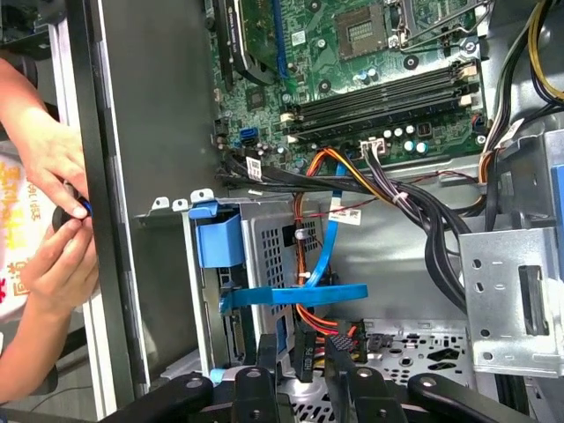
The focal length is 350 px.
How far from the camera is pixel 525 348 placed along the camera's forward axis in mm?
142

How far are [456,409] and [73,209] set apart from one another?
445mm

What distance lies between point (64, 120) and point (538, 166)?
0.574m

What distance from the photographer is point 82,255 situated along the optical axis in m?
0.436

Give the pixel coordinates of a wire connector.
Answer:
(308,333)

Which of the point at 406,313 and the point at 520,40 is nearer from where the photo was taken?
the point at 520,40

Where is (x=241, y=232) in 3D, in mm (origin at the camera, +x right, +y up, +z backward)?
(-24, -10, -216)

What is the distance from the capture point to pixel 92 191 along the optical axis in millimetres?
230

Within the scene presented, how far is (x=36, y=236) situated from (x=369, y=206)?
0.627 metres

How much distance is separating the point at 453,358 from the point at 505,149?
15.7cm

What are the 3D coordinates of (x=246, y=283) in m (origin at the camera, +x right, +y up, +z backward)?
(-0.021, -0.042, -0.217)

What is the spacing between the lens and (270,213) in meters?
0.247

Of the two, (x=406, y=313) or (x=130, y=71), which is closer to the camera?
(x=130, y=71)

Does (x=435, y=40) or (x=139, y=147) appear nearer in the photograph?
(x=139, y=147)

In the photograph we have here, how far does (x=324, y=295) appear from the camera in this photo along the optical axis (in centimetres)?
17.3

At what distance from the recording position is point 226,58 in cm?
35.7

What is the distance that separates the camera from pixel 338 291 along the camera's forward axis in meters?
0.178

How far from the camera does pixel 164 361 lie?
253mm
